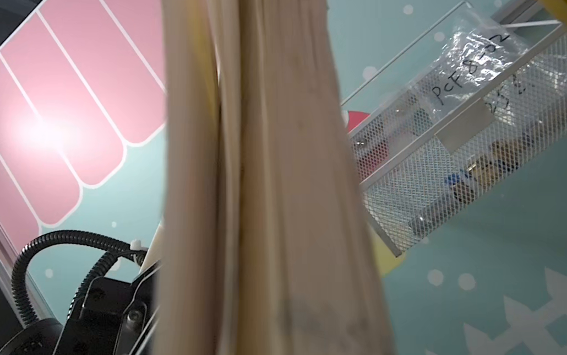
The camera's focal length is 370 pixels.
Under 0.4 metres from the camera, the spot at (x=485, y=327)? nope
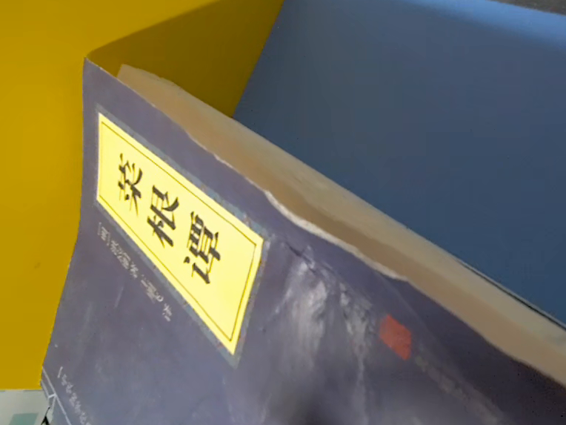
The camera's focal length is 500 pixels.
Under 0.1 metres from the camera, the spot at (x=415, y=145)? nope
